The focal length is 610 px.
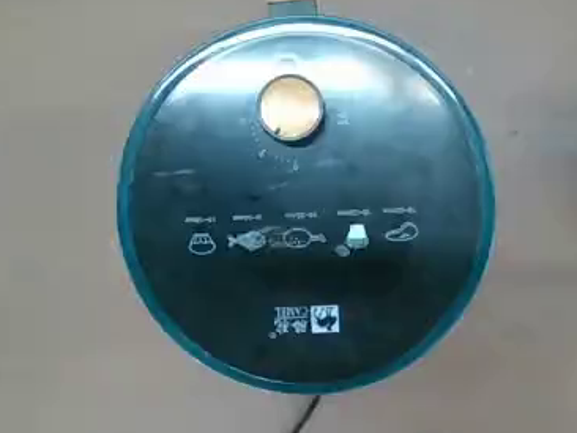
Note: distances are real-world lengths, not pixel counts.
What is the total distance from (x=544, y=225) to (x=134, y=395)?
452mm

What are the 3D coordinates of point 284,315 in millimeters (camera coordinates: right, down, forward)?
(-2, 57, 343)

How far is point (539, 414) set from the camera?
1.950ft

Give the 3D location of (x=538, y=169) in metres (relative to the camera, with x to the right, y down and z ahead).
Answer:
(0.238, -0.045, 0.575)

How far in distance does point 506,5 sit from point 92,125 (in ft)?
1.349

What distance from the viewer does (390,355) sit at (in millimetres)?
340

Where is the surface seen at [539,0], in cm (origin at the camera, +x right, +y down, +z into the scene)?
(23.1, -19.8, 56.2)

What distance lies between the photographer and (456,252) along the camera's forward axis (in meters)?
0.332

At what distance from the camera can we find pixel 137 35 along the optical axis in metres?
0.605

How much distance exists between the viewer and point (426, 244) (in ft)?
1.091

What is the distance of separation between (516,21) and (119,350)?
1.665 feet

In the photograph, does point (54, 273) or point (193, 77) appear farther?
point (54, 273)

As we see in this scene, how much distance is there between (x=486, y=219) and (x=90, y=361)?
0.468 metres

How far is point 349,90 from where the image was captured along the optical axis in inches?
12.99

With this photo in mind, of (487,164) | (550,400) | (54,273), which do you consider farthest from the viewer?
(54,273)

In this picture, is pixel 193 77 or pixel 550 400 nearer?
pixel 193 77

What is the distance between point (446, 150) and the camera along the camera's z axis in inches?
12.93

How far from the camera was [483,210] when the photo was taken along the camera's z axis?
32.9 centimetres

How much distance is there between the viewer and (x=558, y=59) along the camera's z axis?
0.565 m

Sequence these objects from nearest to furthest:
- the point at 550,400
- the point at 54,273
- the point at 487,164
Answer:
the point at 487,164
the point at 550,400
the point at 54,273

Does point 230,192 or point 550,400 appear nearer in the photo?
point 230,192

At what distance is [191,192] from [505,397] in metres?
0.422

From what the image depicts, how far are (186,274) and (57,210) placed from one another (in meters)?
0.335
